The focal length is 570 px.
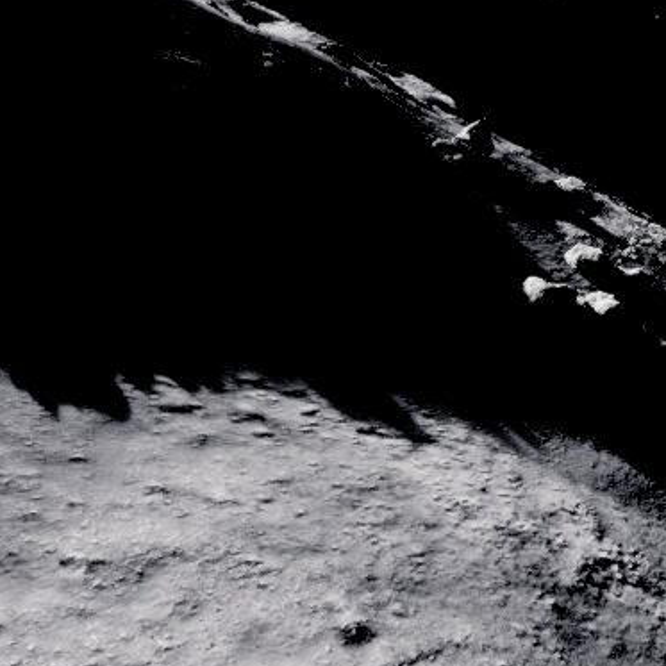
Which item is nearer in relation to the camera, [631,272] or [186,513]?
[186,513]

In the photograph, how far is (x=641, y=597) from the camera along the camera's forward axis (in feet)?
54.2

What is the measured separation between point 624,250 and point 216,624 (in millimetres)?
42370

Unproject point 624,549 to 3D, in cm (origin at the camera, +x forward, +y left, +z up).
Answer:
(1866, -980, -718)

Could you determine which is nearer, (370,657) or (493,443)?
(370,657)

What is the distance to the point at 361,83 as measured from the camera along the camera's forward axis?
48.7m

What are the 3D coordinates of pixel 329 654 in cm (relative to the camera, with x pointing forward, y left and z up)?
(1068, -2, -566)

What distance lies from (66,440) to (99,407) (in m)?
1.32

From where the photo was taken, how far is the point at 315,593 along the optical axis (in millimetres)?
11728

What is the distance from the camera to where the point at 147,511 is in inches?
474

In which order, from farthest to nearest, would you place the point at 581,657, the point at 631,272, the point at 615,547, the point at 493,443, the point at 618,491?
1. the point at 631,272
2. the point at 618,491
3. the point at 493,443
4. the point at 615,547
5. the point at 581,657

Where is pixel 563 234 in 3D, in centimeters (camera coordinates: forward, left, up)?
(4310, -1842, 782)

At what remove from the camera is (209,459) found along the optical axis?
14059 millimetres

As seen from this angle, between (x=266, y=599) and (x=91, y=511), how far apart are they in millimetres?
3663

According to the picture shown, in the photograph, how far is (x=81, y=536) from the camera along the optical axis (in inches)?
434

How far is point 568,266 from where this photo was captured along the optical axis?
128ft

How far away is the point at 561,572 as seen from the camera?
1573 cm

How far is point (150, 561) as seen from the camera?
11062mm

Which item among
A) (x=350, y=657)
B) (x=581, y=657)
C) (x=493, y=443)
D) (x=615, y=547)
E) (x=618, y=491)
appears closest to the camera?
(x=350, y=657)

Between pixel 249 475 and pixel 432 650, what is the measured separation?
5466mm

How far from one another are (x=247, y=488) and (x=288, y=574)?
94.2 inches

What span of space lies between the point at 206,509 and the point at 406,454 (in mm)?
7118

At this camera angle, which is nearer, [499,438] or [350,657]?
[350,657]
